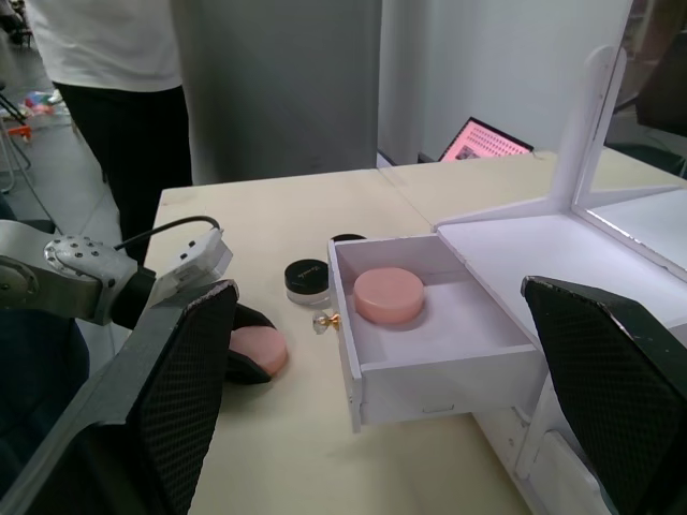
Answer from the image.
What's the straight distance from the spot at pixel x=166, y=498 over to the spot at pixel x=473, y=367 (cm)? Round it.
18 centimeters

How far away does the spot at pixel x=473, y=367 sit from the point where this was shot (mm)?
Estimated at 220 millimeters.

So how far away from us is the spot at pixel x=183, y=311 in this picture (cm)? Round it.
Its depth is about 7 centimeters.

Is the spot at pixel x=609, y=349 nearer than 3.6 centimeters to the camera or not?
No.

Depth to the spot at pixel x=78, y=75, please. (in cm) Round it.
The camera is 88 centimeters from the spot at pixel x=78, y=75.

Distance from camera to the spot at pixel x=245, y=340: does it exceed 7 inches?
Yes.

